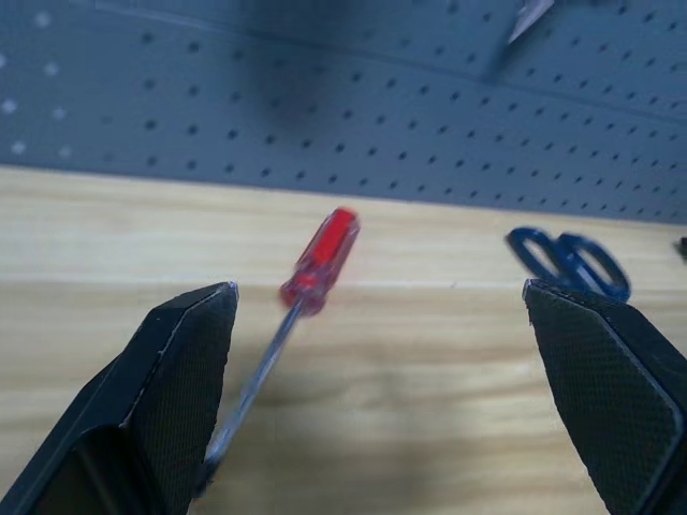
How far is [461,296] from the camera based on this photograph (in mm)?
261

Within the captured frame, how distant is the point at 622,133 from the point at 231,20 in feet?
1.054

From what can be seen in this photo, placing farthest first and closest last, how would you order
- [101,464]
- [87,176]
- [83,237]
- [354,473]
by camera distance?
[87,176] > [83,237] > [354,473] > [101,464]

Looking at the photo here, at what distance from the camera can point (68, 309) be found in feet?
0.620

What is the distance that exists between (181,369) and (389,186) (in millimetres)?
278

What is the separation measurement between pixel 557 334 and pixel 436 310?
0.514ft

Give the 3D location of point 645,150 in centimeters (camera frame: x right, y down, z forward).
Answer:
(27.1, -9.6, 36.9)

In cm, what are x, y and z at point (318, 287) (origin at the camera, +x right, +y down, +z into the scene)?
(-1.2, 1.5, 21.7)

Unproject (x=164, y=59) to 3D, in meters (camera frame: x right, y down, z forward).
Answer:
(-0.102, -0.116, 0.243)

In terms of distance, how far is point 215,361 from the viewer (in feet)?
0.291

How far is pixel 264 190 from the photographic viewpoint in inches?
12.02

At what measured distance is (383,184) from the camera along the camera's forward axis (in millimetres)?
329

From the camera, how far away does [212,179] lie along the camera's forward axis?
29.4 centimetres

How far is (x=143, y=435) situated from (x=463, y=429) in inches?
6.40

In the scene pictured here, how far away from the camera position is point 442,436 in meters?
0.184

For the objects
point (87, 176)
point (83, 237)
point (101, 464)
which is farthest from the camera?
point (87, 176)

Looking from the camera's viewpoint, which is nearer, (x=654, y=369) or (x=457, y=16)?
(x=654, y=369)

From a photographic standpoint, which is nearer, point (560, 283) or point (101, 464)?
point (101, 464)

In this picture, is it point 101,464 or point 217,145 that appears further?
point 217,145

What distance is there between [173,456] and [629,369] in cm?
7.5

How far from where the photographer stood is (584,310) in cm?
8.0

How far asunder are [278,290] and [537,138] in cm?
24.5

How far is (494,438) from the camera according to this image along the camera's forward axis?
18.9cm
